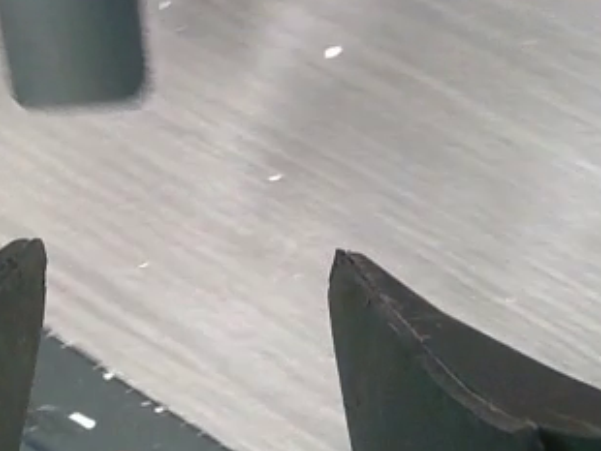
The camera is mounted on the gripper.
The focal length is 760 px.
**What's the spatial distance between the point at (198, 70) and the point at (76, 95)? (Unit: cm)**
Approx. 15.3 cm

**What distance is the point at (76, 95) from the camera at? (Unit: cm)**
Approx. 19.6 cm

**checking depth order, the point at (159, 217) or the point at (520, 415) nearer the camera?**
The point at (520, 415)

